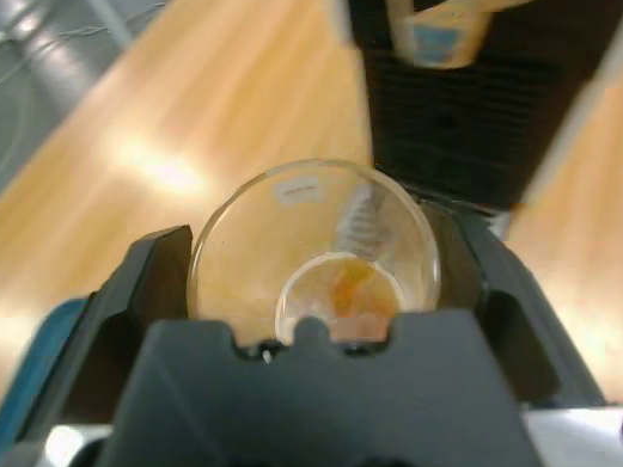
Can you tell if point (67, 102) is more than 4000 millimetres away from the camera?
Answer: No.
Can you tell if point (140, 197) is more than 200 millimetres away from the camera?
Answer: Yes.
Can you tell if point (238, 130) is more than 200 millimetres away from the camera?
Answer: Yes.
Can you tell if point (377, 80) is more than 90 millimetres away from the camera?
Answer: Yes.
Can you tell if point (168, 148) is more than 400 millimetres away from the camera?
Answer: No.
